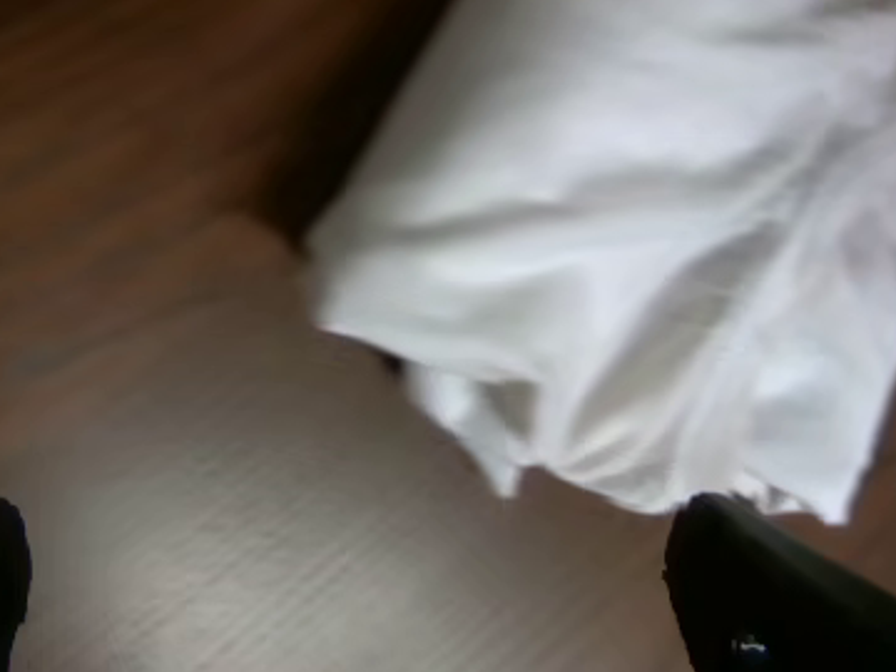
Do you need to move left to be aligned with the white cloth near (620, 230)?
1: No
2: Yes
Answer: 1
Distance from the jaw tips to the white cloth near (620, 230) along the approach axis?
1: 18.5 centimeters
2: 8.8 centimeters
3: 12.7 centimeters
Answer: 3
